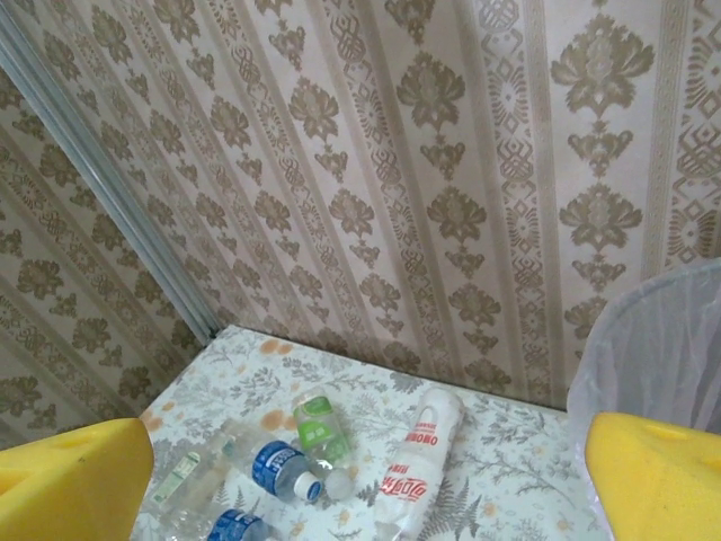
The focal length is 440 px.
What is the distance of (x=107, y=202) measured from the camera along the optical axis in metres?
0.791

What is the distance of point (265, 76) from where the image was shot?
0.489 m

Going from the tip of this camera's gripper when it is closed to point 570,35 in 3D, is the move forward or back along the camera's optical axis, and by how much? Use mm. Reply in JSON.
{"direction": "forward", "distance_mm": 233}

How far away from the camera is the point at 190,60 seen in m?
0.527

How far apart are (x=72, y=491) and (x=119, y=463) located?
0.042 ft

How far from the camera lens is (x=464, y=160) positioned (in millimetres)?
437

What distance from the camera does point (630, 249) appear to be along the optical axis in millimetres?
410

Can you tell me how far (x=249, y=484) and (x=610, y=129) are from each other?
627mm

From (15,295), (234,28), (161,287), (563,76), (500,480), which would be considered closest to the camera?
(563,76)

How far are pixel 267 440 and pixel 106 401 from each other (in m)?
0.389

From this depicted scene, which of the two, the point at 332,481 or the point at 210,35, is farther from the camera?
the point at 332,481

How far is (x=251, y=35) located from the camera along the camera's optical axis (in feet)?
1.521

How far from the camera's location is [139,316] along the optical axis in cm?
87.3

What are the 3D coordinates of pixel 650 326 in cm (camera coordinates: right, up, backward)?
(22.5, -4.4, -34.2)

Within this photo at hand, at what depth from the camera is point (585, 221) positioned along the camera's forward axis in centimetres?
41.5

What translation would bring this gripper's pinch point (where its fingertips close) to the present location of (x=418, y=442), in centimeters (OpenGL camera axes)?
(6.8, -18.2, -46.2)

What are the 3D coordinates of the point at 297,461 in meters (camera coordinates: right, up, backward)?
(-0.087, -0.254, -0.582)

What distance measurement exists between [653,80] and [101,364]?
3.029 feet

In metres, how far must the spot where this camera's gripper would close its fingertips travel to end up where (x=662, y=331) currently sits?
0.350

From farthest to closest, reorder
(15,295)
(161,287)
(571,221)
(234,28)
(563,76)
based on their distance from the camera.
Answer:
(161,287)
(15,295)
(234,28)
(571,221)
(563,76)

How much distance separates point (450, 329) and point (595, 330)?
30.2 cm

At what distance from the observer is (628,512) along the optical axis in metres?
0.081

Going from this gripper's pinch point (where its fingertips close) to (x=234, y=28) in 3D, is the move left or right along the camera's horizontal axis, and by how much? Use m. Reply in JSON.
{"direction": "left", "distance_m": 0.140}

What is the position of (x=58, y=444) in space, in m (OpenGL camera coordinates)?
(-0.055, -0.031, -0.078)

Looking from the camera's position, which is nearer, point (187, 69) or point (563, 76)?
point (563, 76)

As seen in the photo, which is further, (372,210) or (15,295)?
(15,295)

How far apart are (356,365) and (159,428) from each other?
0.371 m
